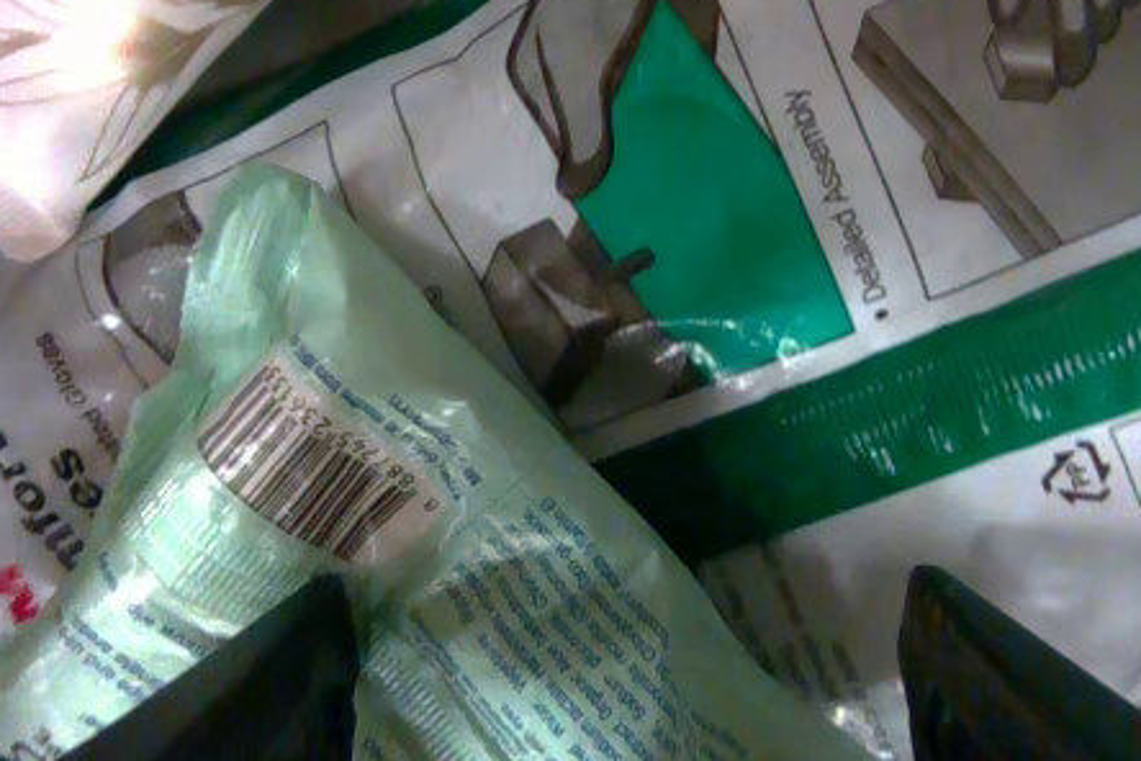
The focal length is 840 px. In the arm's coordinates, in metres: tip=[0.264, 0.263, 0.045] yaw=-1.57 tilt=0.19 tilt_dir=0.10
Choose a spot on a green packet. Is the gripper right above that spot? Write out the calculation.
Green packet: pixel (340, 451)
Spot straight below the gripper: (623, 618)
Gap right in the image ≈ -0.031 m
Gap up in the image ≈ 0.021 m
Image right, in the arm's axes = (cos(yaw), sin(yaw)) = (cos(-1.57), sin(-1.57)) = (0.001, -1.000)
Image up, in the arm's axes = (-sin(yaw), cos(yaw)) = (1.000, 0.001)
Move = gap right · image right + gap up · image up = -0.031 · (0.001, -1.000) + 0.021 · (1.000, 0.001) = (0.021, 0.031) m
New position = tip + move = (0.264, 0.263) + (0.021, 0.031) = (0.285, 0.294) m
Length of the move = √(0.021² + 0.031²) = 0.037 m
Lined up (within 0.02 m)? 0.037 ≥ 0.02, so no
